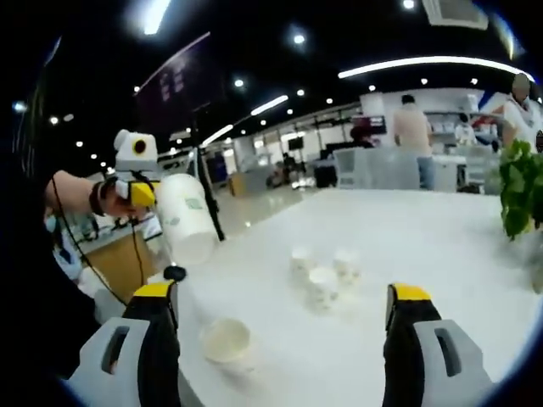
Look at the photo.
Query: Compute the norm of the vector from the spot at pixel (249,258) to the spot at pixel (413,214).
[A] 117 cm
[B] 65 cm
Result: [B] 65 cm
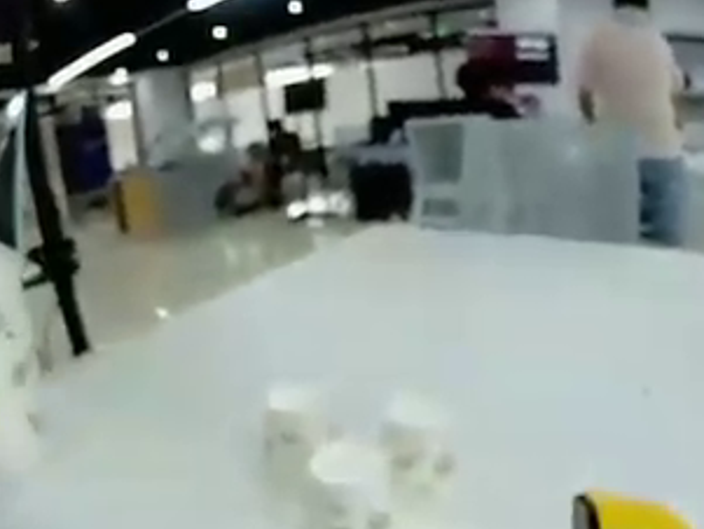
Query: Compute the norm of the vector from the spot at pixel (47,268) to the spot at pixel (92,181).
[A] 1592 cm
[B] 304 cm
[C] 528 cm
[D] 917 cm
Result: [C] 528 cm
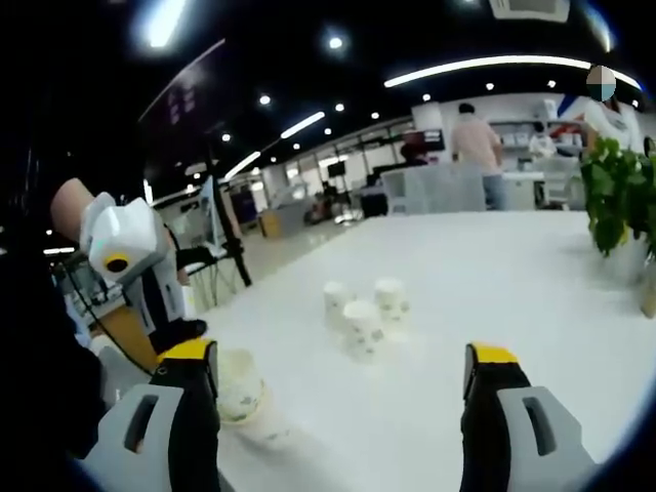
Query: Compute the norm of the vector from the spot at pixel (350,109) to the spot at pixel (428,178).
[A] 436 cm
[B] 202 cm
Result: [A] 436 cm
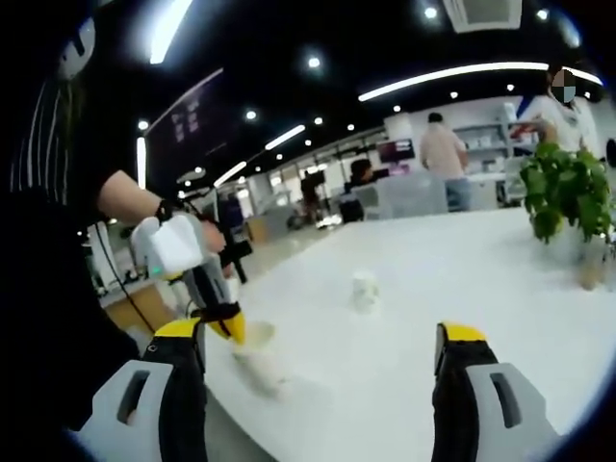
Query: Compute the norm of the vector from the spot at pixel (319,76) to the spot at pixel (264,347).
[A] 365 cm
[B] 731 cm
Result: [A] 365 cm
